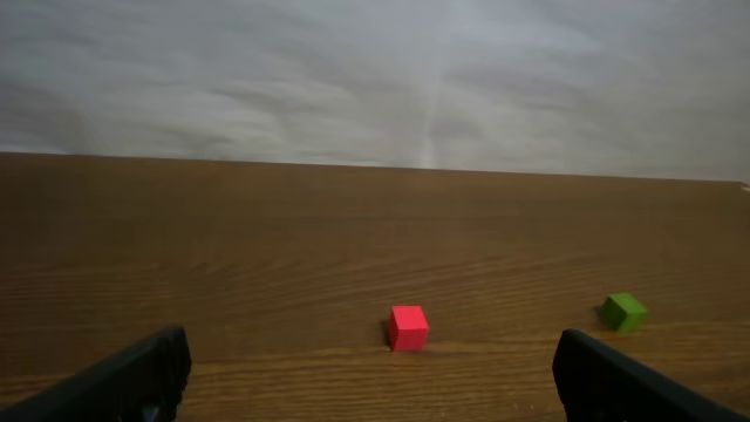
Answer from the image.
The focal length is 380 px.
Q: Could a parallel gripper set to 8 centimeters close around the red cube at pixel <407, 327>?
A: Yep
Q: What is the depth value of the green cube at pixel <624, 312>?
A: About 36.9 centimeters
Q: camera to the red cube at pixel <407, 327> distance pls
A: About 31.3 centimeters
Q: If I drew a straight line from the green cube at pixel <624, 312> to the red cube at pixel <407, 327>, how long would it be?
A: About 22.5 centimeters
